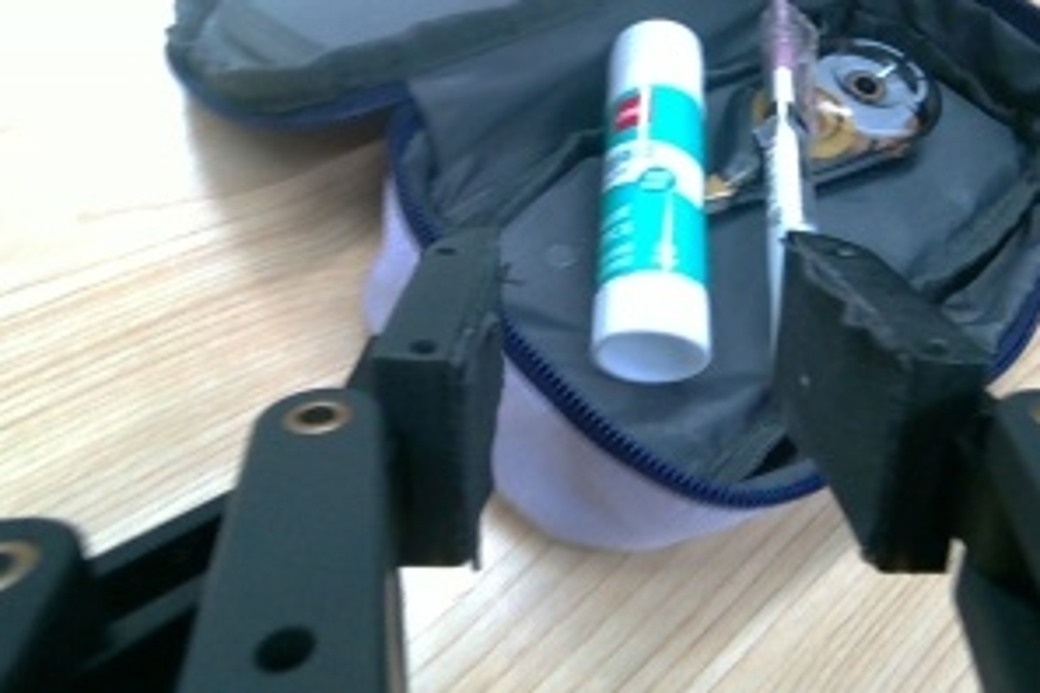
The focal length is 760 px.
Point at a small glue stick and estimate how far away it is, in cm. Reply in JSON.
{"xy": [653, 309], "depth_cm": 15.7}
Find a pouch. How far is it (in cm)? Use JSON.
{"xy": [449, 22], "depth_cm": 18.0}
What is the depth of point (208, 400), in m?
0.166
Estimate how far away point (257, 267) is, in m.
0.187
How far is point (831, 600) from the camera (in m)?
0.162
